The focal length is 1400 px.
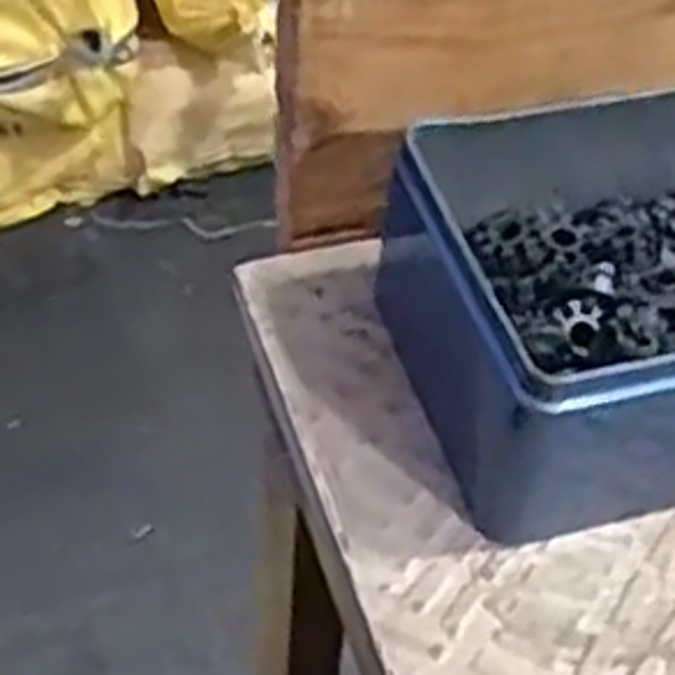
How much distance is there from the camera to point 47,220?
4.924ft

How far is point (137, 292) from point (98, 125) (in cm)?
20.9

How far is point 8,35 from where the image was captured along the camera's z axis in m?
1.33

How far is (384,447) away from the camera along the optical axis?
373 mm

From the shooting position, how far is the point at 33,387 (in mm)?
1329

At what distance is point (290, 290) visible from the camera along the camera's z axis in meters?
0.41

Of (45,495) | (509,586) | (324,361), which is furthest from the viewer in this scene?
(45,495)

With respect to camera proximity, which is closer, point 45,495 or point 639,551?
point 639,551

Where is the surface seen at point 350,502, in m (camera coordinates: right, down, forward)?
(0.003, 0.042, 0.361)

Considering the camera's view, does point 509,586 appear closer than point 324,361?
Yes

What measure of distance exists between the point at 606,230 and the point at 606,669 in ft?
0.42

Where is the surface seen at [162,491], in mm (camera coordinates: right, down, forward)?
(-155, 135, 1274)

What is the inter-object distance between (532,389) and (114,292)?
1.09 meters

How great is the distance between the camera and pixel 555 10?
38.3cm

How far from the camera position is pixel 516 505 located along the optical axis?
0.36 m

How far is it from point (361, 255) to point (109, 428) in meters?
0.93

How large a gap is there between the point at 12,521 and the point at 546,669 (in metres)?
0.99

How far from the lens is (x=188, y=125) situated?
149.3 centimetres

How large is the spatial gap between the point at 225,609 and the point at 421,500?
870 mm

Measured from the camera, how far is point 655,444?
37.3 centimetres

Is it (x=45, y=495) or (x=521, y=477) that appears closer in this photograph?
(x=521, y=477)

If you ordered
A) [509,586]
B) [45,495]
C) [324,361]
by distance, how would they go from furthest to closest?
1. [45,495]
2. [324,361]
3. [509,586]

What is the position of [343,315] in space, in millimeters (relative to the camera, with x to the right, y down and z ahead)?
(2, -7, 405)
